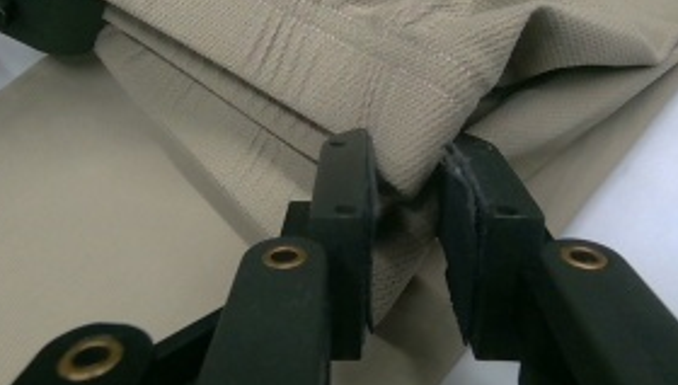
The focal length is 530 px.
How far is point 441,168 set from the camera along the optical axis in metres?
0.10

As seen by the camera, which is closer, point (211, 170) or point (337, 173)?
point (337, 173)

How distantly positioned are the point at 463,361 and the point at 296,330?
0.05m

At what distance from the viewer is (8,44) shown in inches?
7.23

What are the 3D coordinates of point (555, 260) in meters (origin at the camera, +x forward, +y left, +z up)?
(0.068, -0.028, -0.009)

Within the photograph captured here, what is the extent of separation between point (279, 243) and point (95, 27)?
117 mm

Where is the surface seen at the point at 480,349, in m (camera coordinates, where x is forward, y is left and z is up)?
(0.077, -0.021, -0.023)

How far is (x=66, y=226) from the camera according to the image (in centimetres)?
12.8

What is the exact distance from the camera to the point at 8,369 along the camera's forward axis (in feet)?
0.35

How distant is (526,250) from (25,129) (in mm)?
144

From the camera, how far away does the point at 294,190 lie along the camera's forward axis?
4.63 inches

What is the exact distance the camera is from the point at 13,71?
0.579ft

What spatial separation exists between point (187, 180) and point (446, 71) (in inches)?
2.83

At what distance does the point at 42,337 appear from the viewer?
4.33 inches

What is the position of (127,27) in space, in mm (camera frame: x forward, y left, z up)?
(143, 58, 45)

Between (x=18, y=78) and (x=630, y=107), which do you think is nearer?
(x=630, y=107)

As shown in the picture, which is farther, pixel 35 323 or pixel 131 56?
pixel 131 56

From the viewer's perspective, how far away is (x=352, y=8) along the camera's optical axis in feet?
0.36

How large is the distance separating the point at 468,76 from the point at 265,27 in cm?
4.9

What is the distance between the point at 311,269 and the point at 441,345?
0.142 ft

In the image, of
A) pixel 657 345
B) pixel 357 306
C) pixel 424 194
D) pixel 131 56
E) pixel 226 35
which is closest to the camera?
pixel 657 345

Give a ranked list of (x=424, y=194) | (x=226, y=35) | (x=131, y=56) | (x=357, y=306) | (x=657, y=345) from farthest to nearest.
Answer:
(x=131, y=56) > (x=226, y=35) > (x=424, y=194) > (x=357, y=306) > (x=657, y=345)

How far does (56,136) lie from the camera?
150 millimetres
